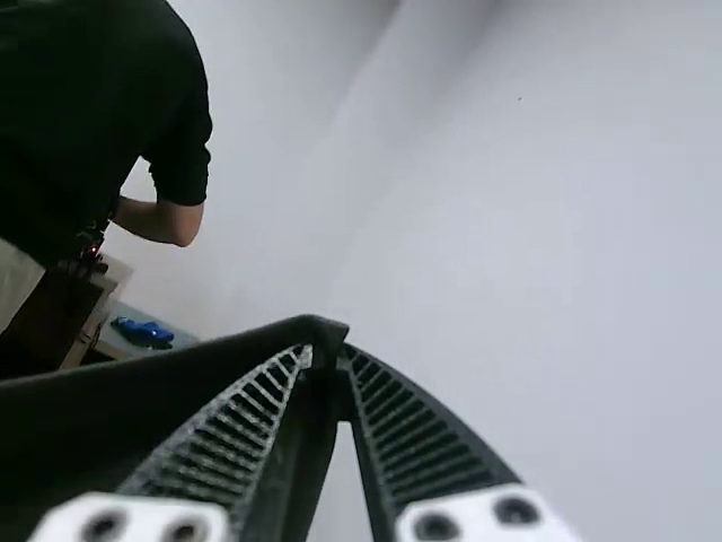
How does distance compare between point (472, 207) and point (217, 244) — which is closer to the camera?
point (472, 207)

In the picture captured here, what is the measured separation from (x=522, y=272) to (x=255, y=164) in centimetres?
90.8

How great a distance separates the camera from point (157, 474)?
8.5 cm

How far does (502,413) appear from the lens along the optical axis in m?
0.650

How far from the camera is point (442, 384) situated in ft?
2.526

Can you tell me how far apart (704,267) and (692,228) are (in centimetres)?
5.2

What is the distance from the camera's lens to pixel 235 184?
142.4cm

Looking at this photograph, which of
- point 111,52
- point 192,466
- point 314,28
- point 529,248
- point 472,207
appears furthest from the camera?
point 314,28

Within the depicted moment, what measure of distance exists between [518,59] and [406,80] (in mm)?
430

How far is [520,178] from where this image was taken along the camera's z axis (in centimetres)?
86.5

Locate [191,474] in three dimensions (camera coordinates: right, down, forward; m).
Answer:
(-0.027, 0.035, 0.085)

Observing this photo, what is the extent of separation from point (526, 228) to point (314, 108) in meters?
0.853

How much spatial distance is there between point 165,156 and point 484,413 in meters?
0.607

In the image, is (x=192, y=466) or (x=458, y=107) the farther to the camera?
(x=458, y=107)

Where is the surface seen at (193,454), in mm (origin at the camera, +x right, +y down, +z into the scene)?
(-28, 34, 91)

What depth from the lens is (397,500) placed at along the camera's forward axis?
82mm

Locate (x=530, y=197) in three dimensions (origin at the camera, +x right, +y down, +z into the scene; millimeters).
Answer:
(281, -106, 818)

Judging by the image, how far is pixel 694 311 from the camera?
51.3 cm

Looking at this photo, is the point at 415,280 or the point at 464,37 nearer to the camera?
the point at 415,280

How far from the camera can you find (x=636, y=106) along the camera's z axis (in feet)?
2.376

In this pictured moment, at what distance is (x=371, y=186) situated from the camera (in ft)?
4.695

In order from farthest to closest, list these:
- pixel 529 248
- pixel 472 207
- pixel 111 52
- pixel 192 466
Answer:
pixel 472 207
pixel 529 248
pixel 111 52
pixel 192 466

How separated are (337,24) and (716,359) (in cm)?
129.6
